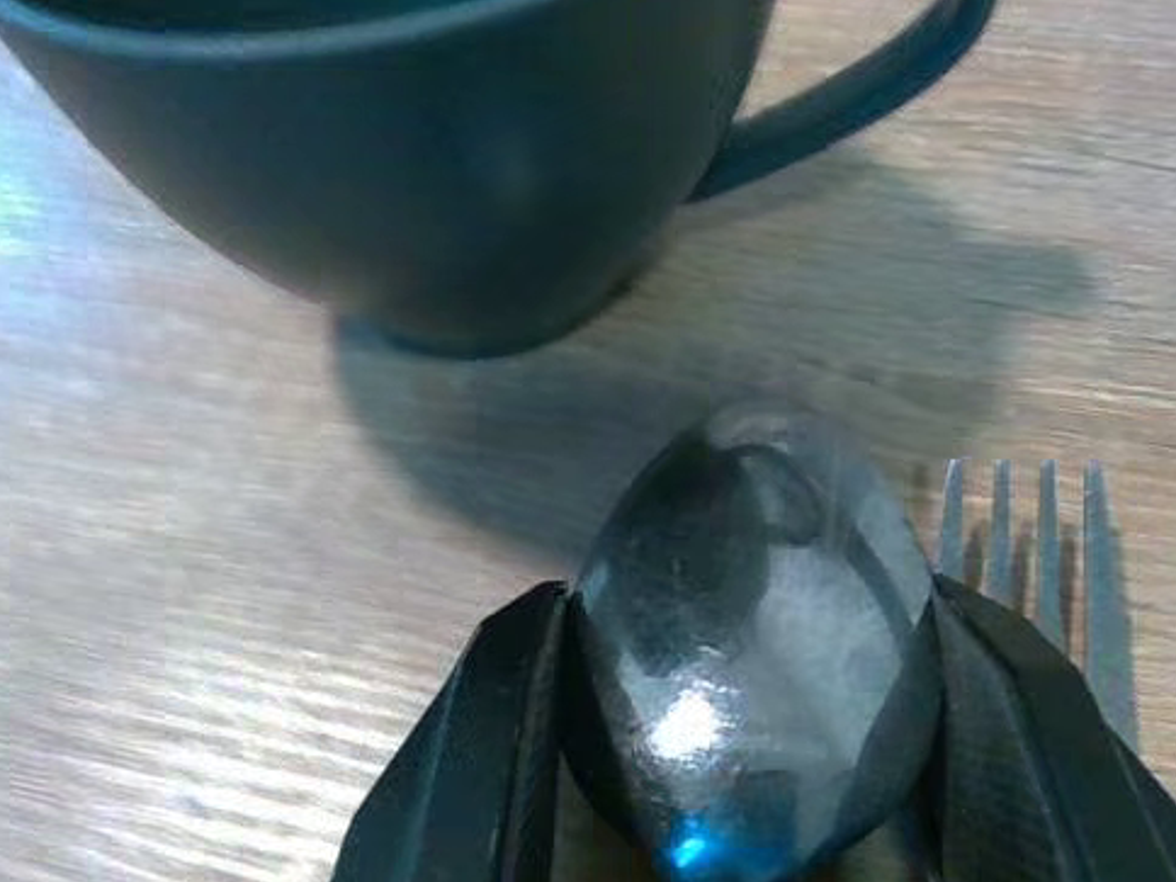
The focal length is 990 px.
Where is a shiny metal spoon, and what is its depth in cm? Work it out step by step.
Position in the image: (752, 647)
Endpoints: (567, 742), (926, 742)
Apparent size = 926 - 567 = 359 px
True size ≈ 3.3 cm
Distance = focal length · true size / apparent size = 990 · 3.3 / 359 = 9.1 cm
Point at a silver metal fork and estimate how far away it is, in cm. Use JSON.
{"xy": [1048, 567], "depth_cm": 11.6}
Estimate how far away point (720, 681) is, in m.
0.089
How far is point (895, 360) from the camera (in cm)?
13.4
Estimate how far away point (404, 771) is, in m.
0.076
